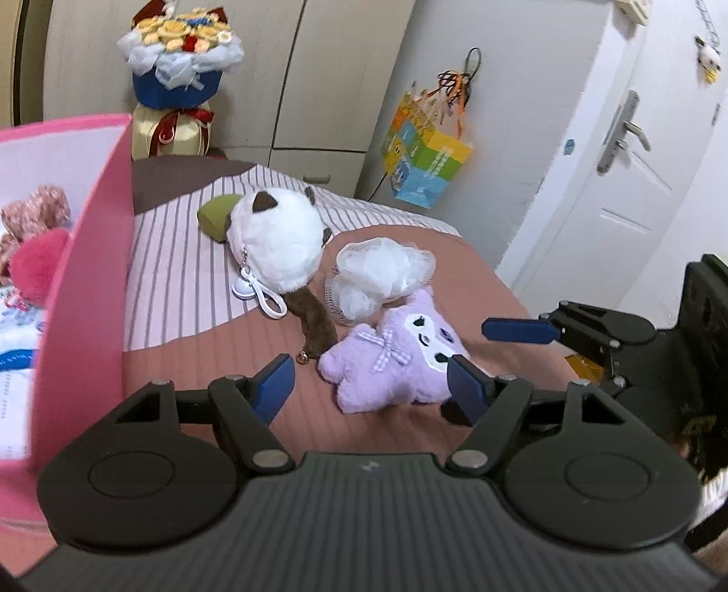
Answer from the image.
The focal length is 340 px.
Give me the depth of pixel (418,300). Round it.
26 cm
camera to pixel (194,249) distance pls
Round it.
27 cm
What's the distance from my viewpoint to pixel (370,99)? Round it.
99 cm
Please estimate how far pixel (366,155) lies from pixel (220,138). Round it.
51 cm
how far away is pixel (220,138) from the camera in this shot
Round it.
84 cm
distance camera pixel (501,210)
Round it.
68 cm
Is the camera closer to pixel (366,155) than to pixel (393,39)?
no
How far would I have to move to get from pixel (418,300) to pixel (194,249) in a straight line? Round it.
20 cm
